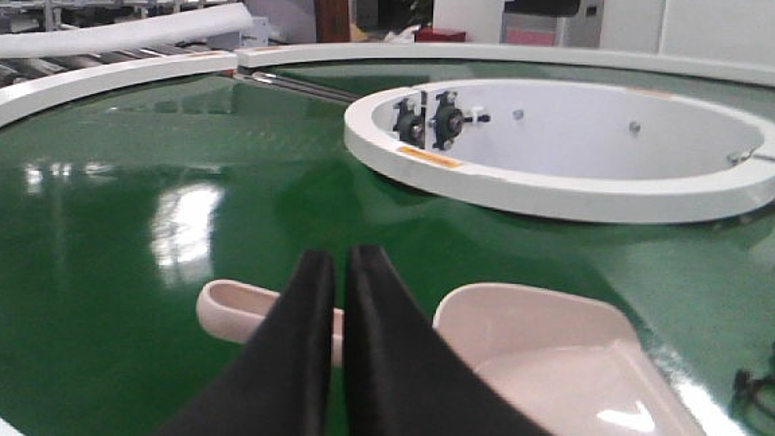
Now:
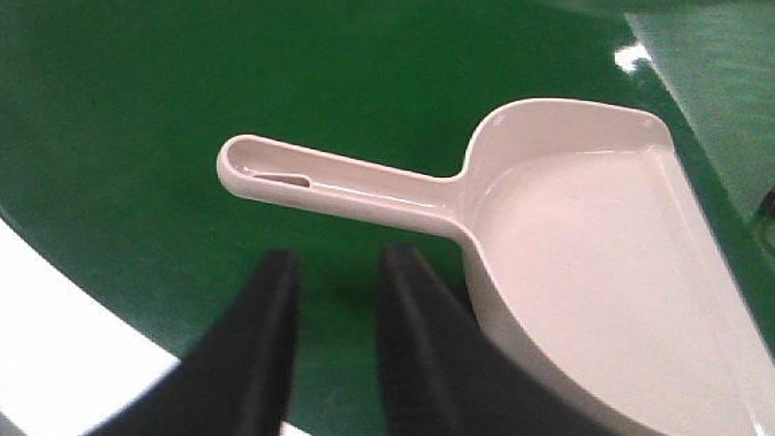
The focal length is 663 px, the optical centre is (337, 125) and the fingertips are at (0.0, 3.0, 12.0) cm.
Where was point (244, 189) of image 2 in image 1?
[222, 324]
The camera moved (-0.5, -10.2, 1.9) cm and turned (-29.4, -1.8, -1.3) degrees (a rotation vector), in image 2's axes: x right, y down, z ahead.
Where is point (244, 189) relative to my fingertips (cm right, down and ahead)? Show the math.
In image 1: (222, 324)
Lens distortion: small
Without the rotation = (222, 324) rotated by (29.4, 1.8, 1.3) degrees = (245, -27)
Shift in y = -27 − 189 = -216 px
Pixels from centre = -27 − 125 = -152 px
Depth = (focal length × move down − pixels from centre × move ahead) / shift = (663 × (-10.2) − (-152) × 1.9) / (-216) = (-6762.6 − (-288.8)) / (-216) = -6473.8 / (-216) = 30.0 cm
Right of the camera = (x − centre x) × depth / focal length = (244 − 337) × 30.0 / 663 = -4.2 cm
Down from the camera = (y − centre y) × depth / focal length = (189 − 125) × 30.0 / 663 = 2.9 cm
From the fingertips = (right, down, depth) − fingertips = (-4.2, 2.9, 30.0) − (0.0, 3.0, 12.0) = (-4.2, -0.1, 18.0) cm
Between the fingers? no
